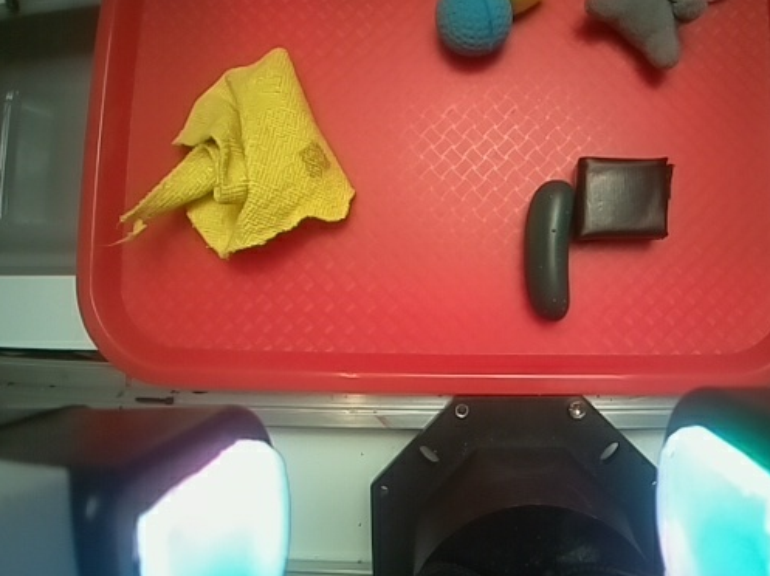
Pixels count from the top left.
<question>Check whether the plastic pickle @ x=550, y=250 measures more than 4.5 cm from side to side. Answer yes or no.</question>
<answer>no</answer>
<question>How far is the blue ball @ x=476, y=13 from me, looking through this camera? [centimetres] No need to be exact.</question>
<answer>26 cm</answer>
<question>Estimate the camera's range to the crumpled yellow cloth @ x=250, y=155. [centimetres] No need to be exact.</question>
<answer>24 cm</answer>
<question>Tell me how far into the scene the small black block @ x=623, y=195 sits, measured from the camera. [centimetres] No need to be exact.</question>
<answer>26 cm</answer>
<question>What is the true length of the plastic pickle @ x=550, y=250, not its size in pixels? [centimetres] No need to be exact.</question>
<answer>7 cm</answer>
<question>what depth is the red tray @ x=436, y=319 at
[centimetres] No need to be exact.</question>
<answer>28 cm</answer>
